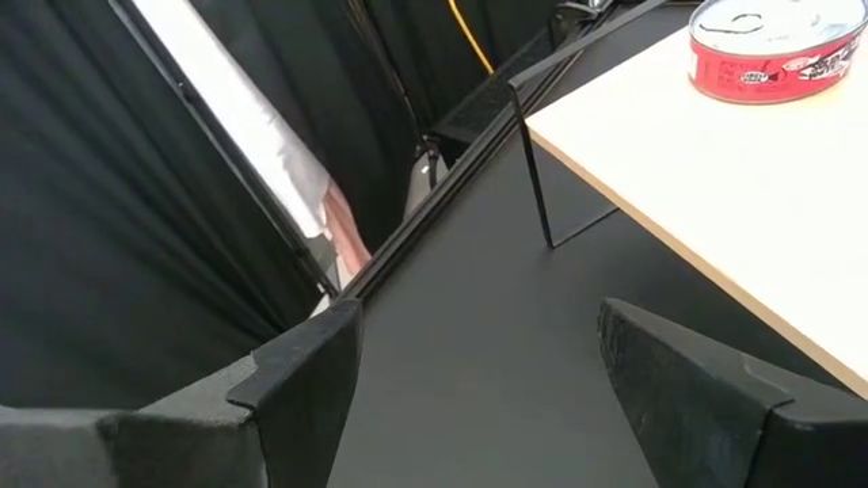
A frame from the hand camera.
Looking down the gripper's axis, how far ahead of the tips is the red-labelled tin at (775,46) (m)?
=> 0.163 meters
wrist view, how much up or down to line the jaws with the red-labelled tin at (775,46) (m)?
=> up: 0.078 meters
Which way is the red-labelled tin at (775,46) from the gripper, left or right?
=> right
